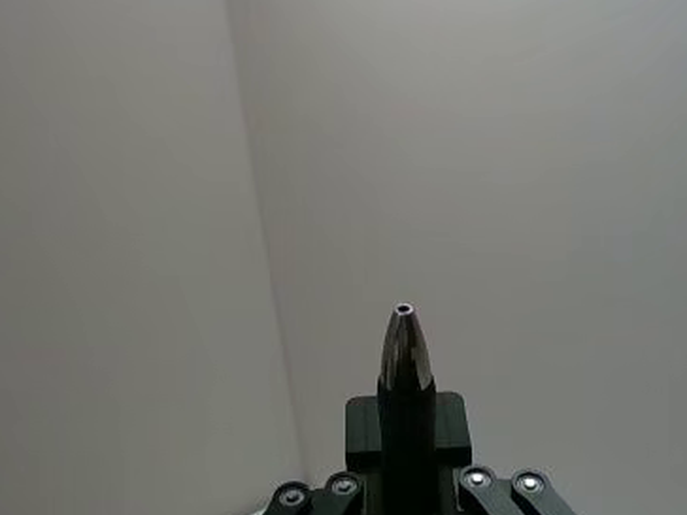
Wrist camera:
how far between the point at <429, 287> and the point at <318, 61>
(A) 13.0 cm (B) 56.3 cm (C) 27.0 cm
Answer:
C
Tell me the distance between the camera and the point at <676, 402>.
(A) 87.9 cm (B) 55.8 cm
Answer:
B
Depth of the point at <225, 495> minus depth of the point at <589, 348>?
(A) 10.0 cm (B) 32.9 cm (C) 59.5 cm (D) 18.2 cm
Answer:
B
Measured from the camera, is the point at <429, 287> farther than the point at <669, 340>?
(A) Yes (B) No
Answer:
A
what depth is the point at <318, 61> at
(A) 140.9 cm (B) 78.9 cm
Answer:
B
